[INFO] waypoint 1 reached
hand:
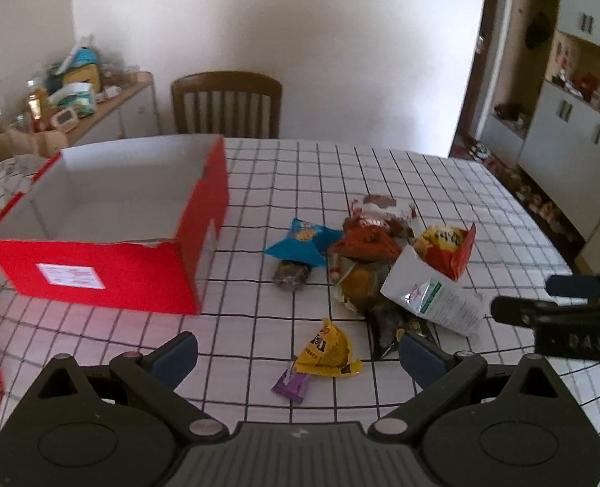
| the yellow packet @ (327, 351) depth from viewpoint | 9.7 in |
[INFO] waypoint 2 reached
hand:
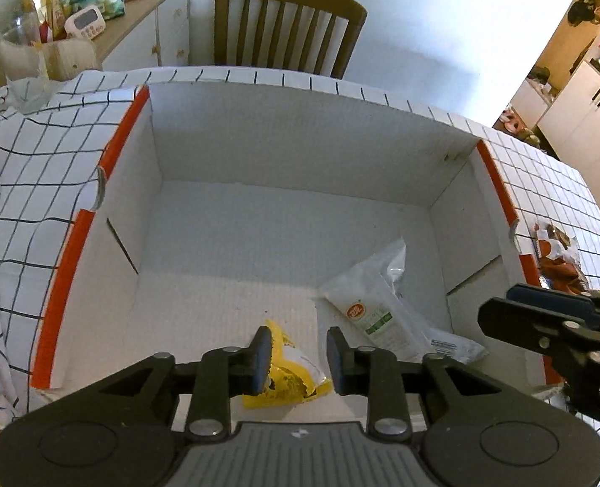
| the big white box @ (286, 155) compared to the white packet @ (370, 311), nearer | the white packet |
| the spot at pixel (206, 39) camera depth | 32.8 in |
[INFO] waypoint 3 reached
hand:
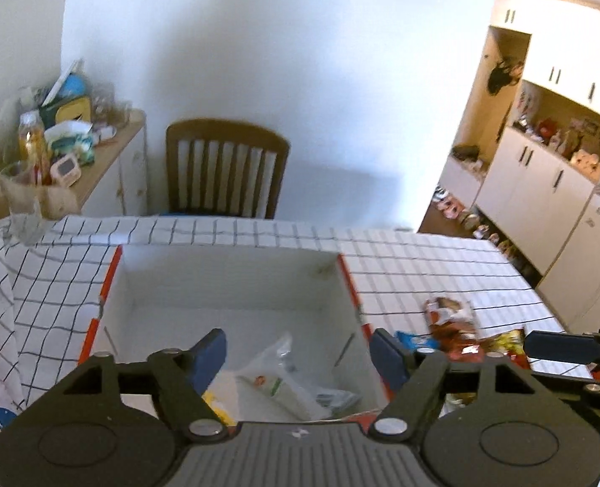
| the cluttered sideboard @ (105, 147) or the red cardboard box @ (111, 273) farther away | the cluttered sideboard |
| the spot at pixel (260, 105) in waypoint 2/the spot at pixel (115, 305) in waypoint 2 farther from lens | the spot at pixel (260, 105) in waypoint 2 |
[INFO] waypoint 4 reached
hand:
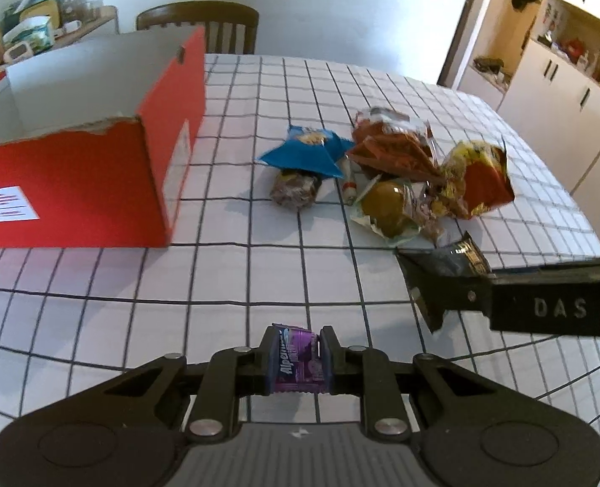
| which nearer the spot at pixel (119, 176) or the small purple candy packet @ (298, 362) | the small purple candy packet @ (298, 362) |
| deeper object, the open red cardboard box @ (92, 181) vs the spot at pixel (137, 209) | the spot at pixel (137, 209) |
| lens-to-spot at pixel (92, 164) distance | 5.5 in |
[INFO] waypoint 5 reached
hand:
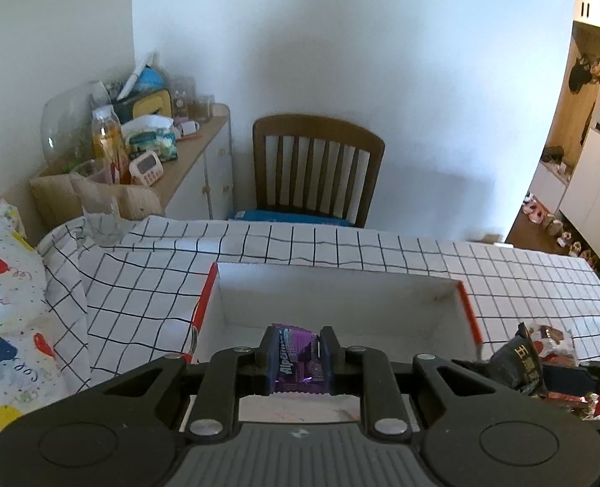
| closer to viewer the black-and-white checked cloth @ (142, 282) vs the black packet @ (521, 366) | the black packet |
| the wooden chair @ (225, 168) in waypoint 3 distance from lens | 43.7 in |
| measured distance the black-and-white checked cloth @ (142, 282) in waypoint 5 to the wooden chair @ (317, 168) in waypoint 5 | 31.4 in |
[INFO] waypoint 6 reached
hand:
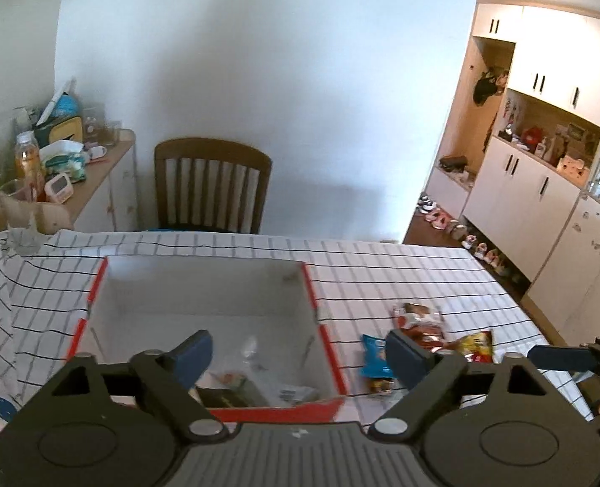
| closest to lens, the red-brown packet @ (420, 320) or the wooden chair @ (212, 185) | the red-brown packet |
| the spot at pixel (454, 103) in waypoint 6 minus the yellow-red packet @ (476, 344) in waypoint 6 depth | 87.0 in |
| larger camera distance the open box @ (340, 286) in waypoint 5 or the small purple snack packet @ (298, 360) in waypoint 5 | the open box |
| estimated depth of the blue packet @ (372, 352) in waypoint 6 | 16.0 in |
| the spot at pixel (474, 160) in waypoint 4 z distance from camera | 9.1 in |
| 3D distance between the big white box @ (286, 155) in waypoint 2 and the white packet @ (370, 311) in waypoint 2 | 5.6 in |
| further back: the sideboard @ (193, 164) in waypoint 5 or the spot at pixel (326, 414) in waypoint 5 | the sideboard @ (193, 164) in waypoint 5 |
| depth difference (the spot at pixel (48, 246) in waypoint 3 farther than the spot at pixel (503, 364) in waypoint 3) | 13.6 in |
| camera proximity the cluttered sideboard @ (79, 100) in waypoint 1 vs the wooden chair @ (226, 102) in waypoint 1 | the cluttered sideboard |
